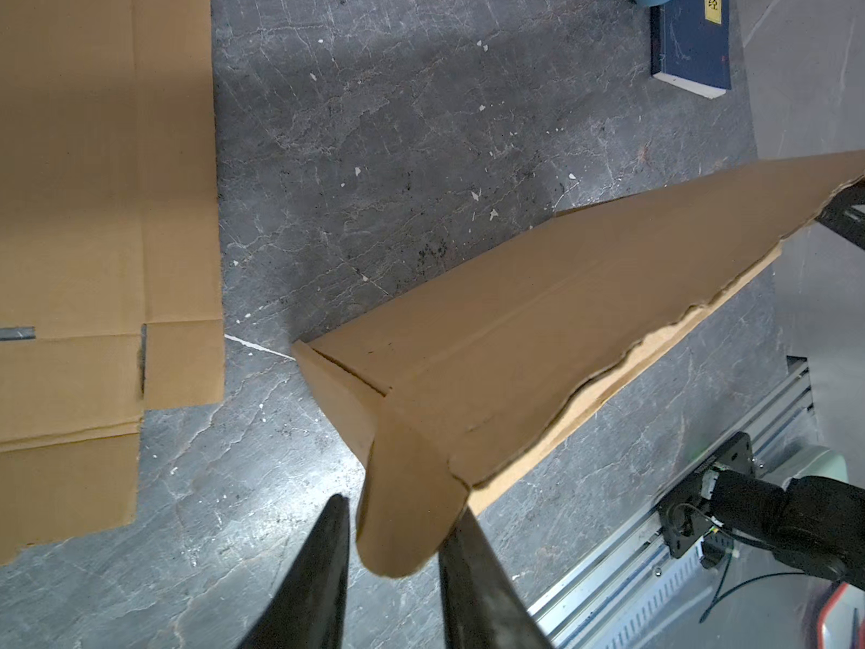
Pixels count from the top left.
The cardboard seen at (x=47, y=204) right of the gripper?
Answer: No
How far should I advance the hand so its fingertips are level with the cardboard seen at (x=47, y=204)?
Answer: 15.1 centimeters
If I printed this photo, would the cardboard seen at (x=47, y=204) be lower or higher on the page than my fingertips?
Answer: Higher
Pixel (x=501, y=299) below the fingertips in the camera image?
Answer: No
